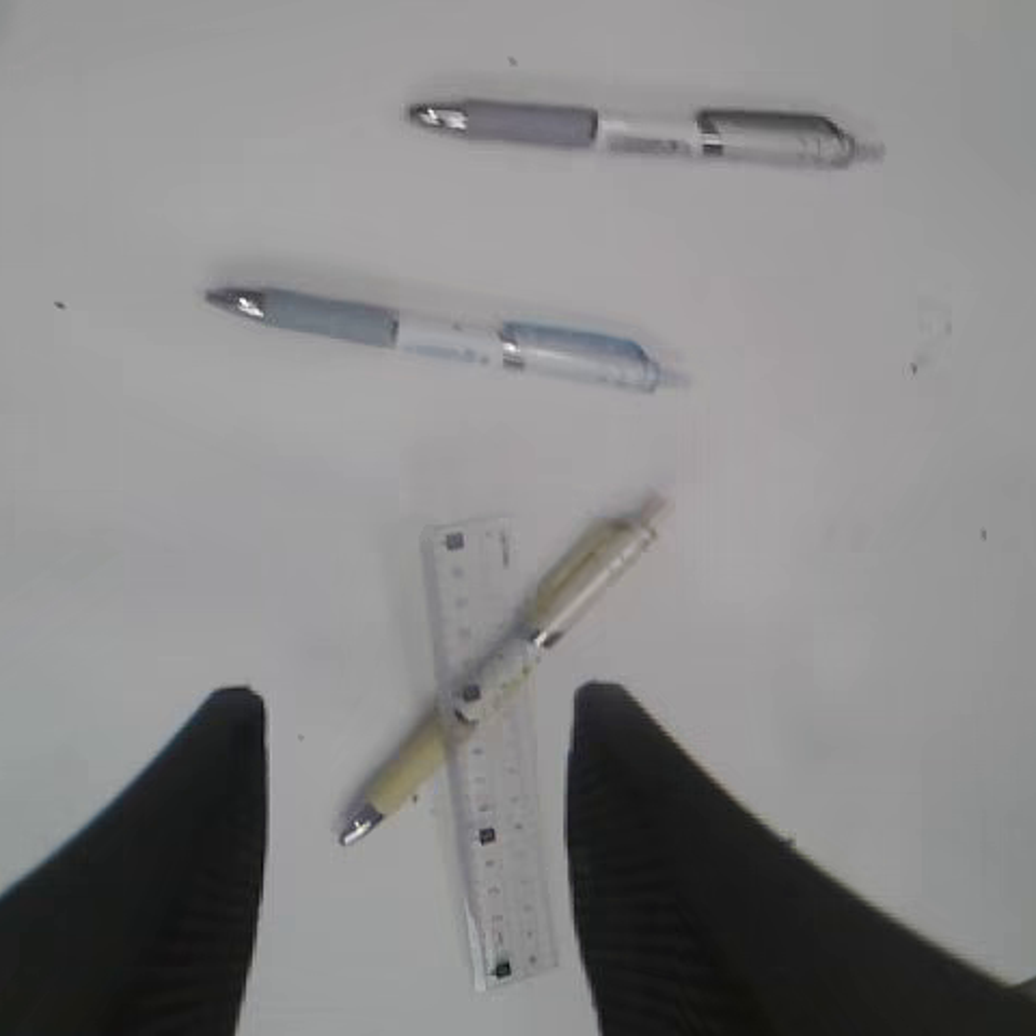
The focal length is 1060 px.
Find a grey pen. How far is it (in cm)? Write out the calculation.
Position in the image: (775, 139)
Endpoints: (411, 111), (880, 145)
Size in the image = √((880 - 411)² + (145 - 111)²) = 470 px
Real size ≈ 15.1 cm
Depth = focal length · real size / size in the image = 1060 · 15.1 / 470 = 34.1 cm
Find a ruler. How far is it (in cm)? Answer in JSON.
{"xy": [469, 555], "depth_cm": 31.9}
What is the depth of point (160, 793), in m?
0.093
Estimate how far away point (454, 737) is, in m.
0.330
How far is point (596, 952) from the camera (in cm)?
10.8
